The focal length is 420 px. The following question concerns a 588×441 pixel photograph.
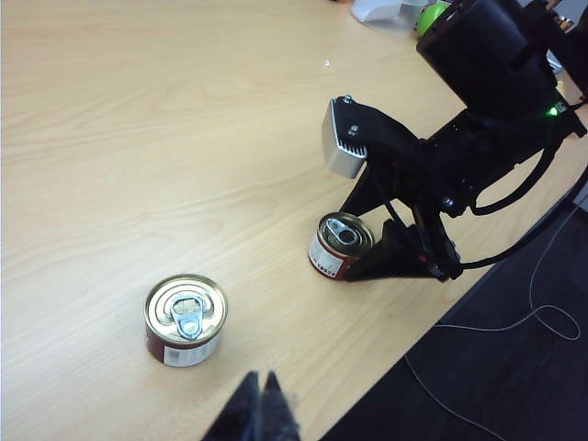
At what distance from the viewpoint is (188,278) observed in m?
0.301

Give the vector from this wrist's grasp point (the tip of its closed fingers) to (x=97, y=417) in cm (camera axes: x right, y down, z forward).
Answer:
(-11.8, 8.4, 16.6)

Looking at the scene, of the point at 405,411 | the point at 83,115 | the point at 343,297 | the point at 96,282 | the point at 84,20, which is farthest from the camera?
the point at 405,411

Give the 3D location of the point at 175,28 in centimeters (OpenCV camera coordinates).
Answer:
(-19.7, -30.2, 65.7)

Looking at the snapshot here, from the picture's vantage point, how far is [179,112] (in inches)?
19.92

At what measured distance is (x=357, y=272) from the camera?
355 mm

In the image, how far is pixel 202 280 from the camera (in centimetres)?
30.4

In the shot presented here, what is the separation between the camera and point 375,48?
0.830 meters

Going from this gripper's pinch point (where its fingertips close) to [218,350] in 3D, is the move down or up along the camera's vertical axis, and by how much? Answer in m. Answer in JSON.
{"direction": "down", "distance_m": 0.058}

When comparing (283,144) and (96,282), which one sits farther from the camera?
(283,144)

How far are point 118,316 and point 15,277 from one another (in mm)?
81

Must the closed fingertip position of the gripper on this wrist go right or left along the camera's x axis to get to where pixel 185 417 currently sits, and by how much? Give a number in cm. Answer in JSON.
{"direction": "left", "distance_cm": 6.7}

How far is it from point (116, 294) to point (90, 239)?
60mm

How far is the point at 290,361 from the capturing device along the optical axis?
1.048 feet

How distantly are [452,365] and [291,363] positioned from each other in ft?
3.691

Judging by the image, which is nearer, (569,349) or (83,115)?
(83,115)

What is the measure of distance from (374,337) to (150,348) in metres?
0.179

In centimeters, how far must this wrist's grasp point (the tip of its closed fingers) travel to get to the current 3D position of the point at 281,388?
22.5

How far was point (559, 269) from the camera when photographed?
175.4cm

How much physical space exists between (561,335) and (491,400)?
463 mm

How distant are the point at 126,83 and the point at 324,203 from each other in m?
0.292

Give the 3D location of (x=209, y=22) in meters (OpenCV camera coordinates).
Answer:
(-0.156, -0.335, 0.705)

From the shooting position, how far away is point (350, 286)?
38.7 cm

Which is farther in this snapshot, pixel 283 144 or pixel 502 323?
pixel 502 323

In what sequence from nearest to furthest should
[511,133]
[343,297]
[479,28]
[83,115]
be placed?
[479,28] → [511,133] → [343,297] → [83,115]

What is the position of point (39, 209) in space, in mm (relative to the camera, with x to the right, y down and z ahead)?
(-222, -10, 356)

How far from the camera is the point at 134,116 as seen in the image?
47.7cm
